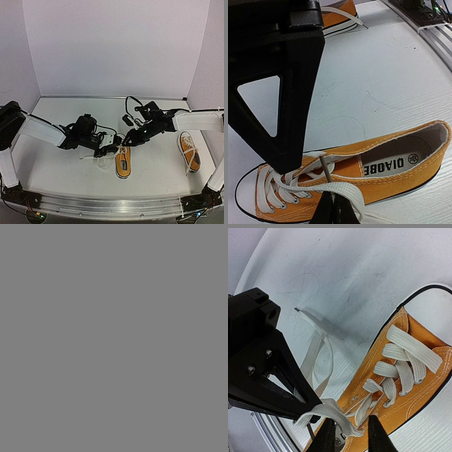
Question: what in-plane offset gets the end effector aligned with the tongue at pixel (426, 334) in the wrist cam view
(in centimetres)
Answer: 5.8 cm right; 3.7 cm up

Question: how far do I still have to push forward to be even with the tongue at pixel (426, 334)
(in centimetres)
Answer: 4.9 cm

